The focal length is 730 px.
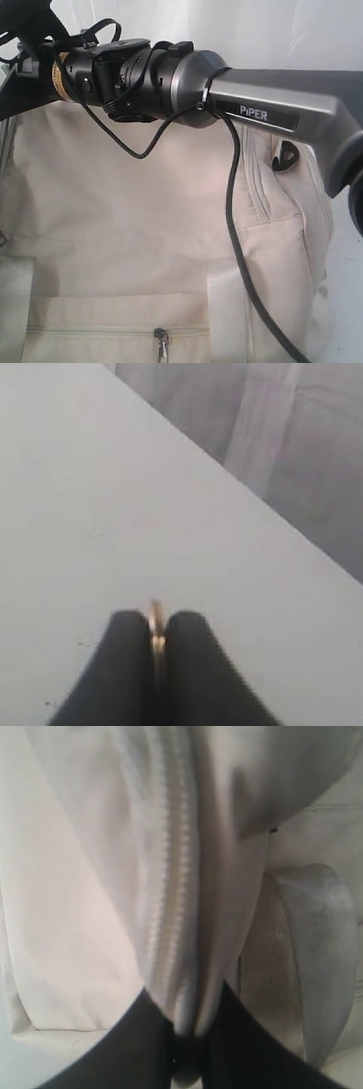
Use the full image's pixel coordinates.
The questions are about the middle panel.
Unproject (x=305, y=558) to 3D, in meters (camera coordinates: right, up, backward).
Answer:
(0.096, -0.010, -0.576)

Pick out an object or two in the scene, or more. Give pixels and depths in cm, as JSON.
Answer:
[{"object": "curtain", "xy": [339, 374], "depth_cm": 62.0}]

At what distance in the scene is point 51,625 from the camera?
1.512 ft

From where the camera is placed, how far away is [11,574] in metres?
0.488

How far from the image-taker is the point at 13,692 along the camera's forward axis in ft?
1.367

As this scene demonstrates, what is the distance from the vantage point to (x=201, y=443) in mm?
794

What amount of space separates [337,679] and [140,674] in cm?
40.6

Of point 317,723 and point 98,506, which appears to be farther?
point 98,506

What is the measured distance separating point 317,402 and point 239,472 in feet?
0.445

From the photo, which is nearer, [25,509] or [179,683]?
[179,683]

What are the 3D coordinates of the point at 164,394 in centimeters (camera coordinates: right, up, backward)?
(-1.9, 17.0, -82.4)

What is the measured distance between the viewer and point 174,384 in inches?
31.64

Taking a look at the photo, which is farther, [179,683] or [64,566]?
[64,566]

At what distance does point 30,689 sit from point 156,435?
1.039 ft

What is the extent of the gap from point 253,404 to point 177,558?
239 millimetres

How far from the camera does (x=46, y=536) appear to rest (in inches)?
20.73

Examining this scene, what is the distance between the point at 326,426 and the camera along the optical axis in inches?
25.48

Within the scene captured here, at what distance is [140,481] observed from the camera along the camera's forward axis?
60.7cm
